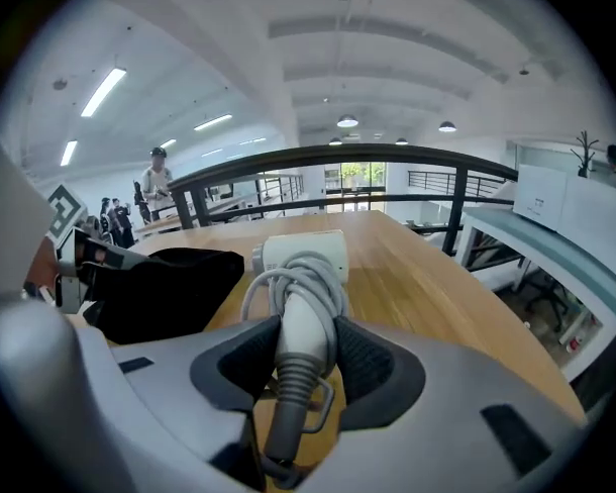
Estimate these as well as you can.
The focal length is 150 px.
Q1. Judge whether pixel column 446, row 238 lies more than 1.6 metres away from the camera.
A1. no

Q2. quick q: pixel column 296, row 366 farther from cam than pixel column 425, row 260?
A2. no

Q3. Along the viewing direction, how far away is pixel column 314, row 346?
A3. 0.09 metres

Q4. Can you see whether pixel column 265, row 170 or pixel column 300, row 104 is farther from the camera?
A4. pixel column 300, row 104

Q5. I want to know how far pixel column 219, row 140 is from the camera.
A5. 3.95 metres

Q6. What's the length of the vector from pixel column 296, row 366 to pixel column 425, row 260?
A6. 0.27 metres

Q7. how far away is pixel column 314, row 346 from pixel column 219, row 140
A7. 5.95 metres

